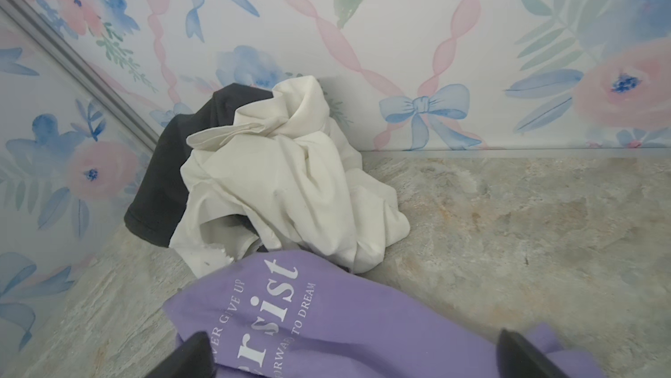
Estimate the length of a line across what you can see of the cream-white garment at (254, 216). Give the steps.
Actual size: about 29.5 cm
Edge pixels: (183, 259), (360, 155)
Size in the image = sqrt((360 - 183)^2 + (259 - 155)^2) = 205 px
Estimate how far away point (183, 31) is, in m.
0.505
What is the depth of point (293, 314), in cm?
36.0
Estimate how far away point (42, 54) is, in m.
0.590
